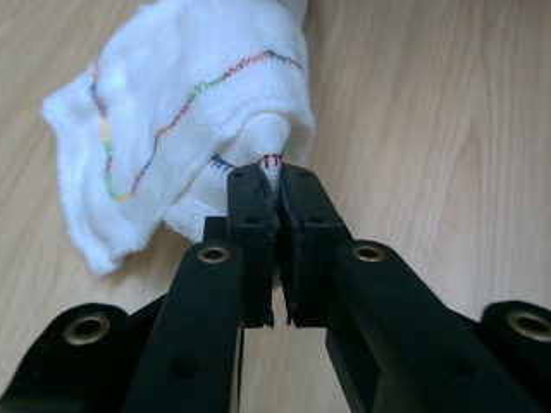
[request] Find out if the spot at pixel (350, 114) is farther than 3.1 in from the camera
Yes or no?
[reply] Yes.
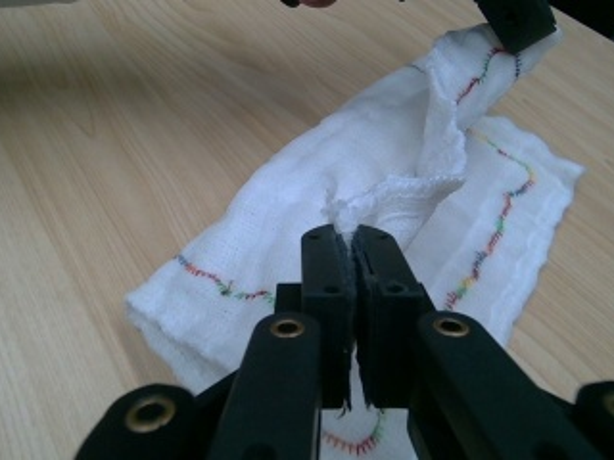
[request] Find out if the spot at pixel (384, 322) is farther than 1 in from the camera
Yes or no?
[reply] Yes.
